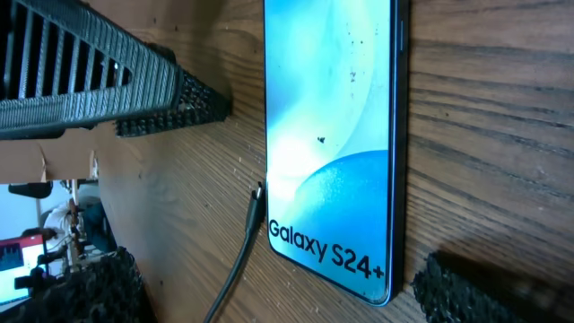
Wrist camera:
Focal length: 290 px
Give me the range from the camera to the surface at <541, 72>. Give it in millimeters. About 74 millimeters
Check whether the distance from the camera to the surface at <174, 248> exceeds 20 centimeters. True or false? True
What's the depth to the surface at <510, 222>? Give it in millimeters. About 81 millimeters
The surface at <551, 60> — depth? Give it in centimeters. About 7.2 centimeters
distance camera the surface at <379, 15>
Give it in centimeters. About 9.7 centimeters
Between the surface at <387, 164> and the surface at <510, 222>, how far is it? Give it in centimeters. About 3.7 centimeters
